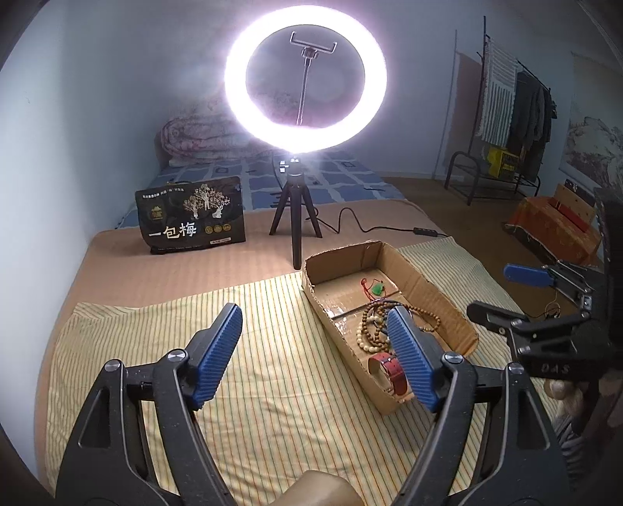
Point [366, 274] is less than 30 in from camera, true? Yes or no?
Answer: yes
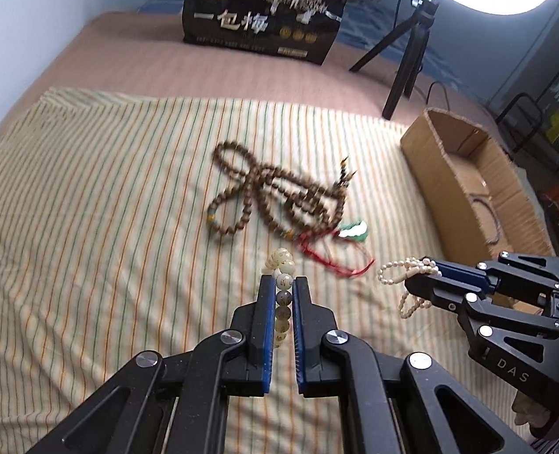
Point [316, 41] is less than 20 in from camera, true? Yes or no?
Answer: yes
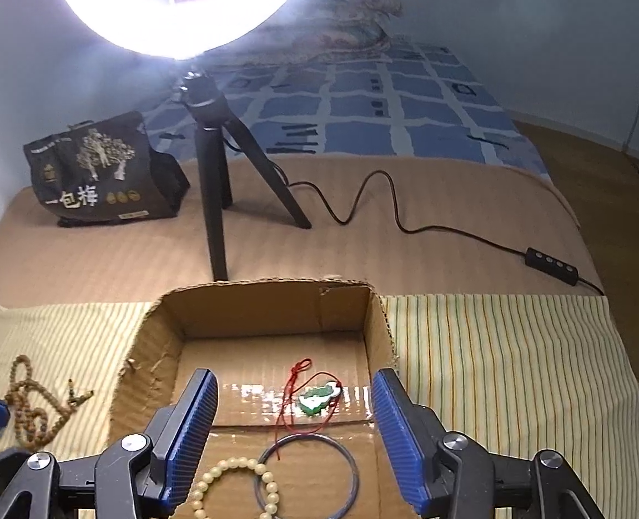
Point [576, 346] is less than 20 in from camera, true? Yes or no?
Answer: yes
